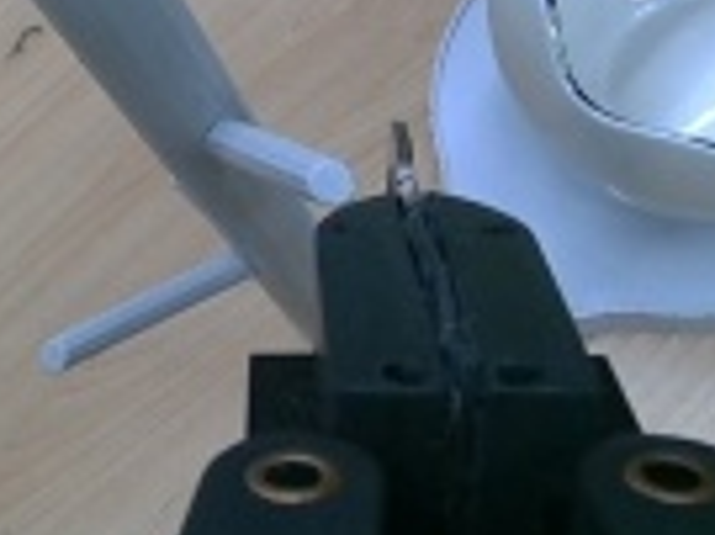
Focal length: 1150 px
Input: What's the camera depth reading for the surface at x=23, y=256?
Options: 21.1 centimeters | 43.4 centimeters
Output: 43.4 centimeters
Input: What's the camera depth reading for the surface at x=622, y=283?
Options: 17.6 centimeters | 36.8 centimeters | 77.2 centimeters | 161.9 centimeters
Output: 36.8 centimeters
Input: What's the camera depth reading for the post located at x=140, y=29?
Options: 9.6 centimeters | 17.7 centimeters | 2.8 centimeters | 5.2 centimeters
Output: 17.7 centimeters
